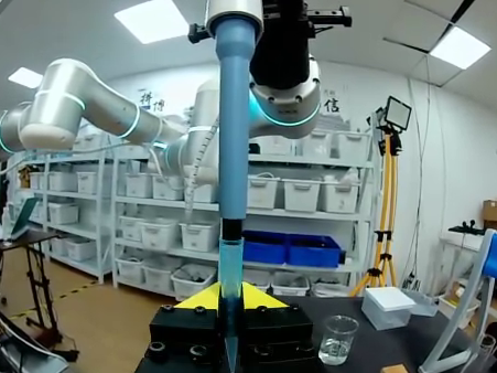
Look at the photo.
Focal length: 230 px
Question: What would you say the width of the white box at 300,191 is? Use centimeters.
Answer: 25.0 centimeters

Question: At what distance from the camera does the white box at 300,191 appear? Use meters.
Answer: 1.656 meters

